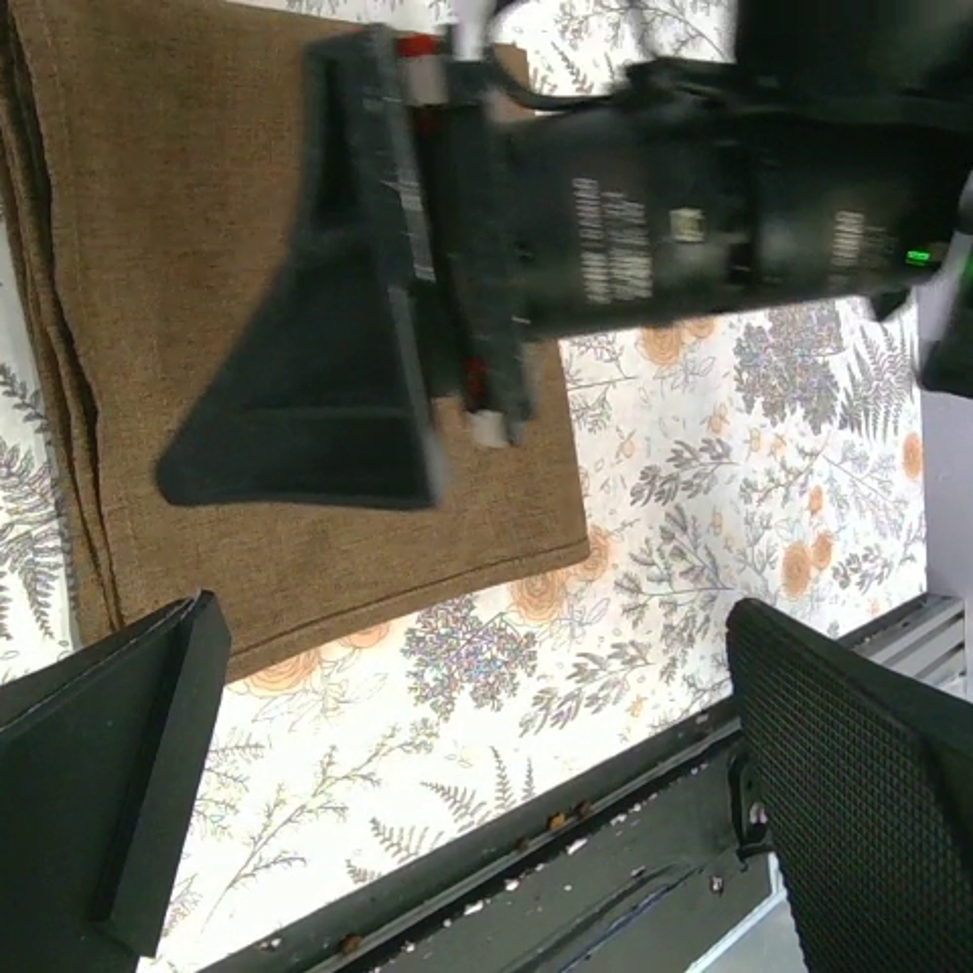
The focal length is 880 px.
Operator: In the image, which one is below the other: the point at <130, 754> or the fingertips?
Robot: the point at <130, 754>
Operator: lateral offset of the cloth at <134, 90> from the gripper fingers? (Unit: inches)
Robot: 4.7 left
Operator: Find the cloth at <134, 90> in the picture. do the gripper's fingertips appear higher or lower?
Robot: lower
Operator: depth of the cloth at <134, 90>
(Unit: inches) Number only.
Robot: 11.8
